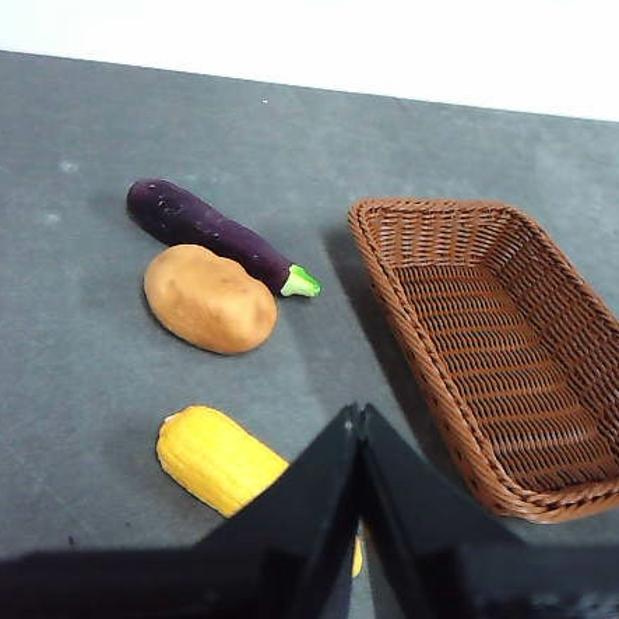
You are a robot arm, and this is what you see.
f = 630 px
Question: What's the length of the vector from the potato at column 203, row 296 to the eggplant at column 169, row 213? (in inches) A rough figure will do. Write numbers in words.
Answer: five inches

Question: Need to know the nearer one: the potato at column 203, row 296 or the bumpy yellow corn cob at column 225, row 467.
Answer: the bumpy yellow corn cob

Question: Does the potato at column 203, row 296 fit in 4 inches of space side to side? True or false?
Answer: true

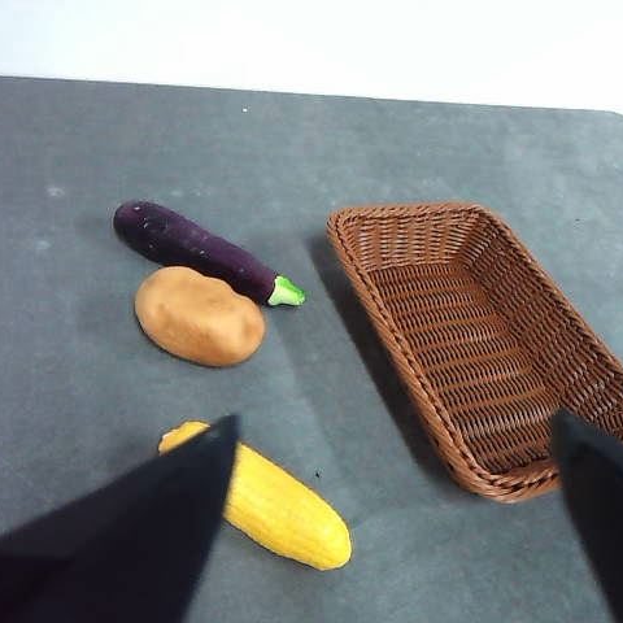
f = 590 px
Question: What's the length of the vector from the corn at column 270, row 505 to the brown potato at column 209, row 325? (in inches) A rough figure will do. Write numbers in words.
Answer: five inches

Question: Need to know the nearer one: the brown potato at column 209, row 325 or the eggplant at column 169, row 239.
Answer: the brown potato

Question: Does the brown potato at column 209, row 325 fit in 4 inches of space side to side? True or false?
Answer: true

